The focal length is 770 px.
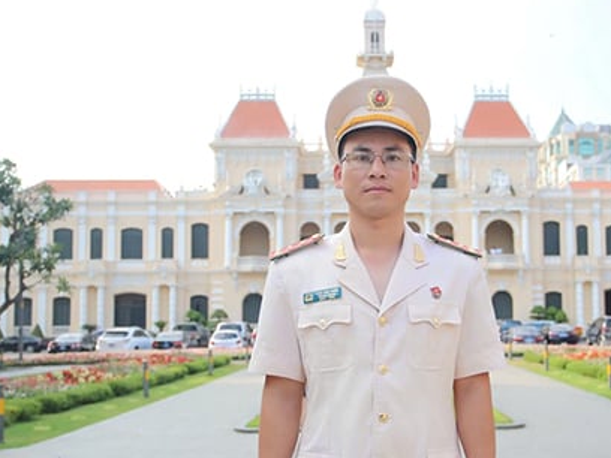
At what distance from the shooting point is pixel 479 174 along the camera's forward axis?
4821 centimetres

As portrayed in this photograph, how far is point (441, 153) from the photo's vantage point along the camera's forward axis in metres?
51.4

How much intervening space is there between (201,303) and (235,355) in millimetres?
20213

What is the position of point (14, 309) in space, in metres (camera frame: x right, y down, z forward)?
(-17.30, 4.82, 47.75)

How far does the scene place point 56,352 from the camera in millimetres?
34085

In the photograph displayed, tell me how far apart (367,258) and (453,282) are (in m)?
0.27

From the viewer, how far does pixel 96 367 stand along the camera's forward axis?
19.4 metres

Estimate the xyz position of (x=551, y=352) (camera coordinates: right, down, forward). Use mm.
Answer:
(8117, 4068, 24668)

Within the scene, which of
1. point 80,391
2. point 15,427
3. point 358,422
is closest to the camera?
point 358,422

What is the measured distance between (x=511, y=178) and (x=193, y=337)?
22293mm

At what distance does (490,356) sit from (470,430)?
23cm

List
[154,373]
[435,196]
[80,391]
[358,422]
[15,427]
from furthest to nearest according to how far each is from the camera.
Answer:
[435,196]
[154,373]
[80,391]
[15,427]
[358,422]

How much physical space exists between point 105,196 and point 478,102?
24.9 metres

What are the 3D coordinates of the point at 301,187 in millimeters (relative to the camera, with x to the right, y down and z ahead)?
(-205, -2694, 50895)

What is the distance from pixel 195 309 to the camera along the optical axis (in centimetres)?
4789

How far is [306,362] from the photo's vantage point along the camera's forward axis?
2.31 m

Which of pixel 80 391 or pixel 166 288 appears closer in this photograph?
pixel 80 391

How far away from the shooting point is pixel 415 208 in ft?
150

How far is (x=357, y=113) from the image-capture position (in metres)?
2.39

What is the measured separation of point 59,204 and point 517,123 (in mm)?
32638

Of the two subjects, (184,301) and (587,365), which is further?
(184,301)

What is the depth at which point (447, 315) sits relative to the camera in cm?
225

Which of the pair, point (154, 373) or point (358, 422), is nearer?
point (358, 422)
